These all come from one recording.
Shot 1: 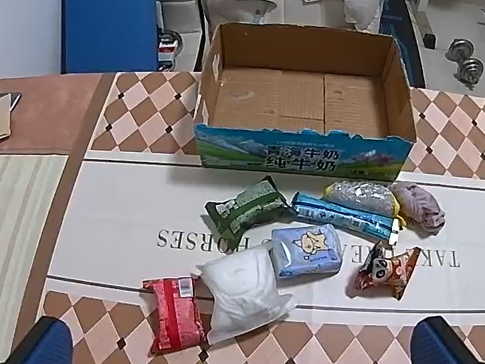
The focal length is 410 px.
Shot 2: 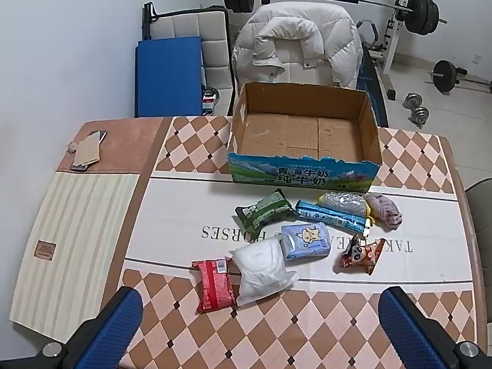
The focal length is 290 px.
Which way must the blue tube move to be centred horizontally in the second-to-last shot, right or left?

Left.

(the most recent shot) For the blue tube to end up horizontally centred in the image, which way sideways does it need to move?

Left.

